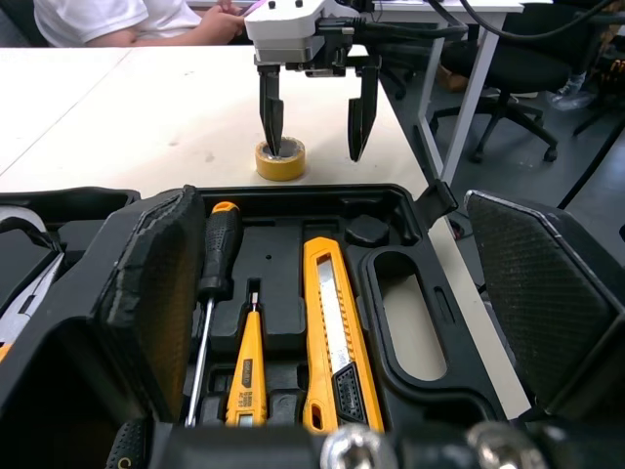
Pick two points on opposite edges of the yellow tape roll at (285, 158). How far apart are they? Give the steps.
Actual size ≈ 4.3 cm
Endpoints: (256, 161), (304, 157)
Size in the image = √((304 − 256)² + (161 − 157)²) = 48 px
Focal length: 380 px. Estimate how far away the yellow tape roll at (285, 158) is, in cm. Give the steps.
Distance = focal length × actual size / size in the image = 380 × 4.3 / 48 = 34.0 cm
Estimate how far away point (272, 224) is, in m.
0.28
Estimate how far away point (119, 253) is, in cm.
6.1
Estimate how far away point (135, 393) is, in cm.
6.3
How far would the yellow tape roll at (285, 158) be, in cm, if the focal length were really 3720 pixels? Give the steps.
Distance = focal length × actual size / size in the image = 3720 × 4.3 / 48 = 333.2 cm
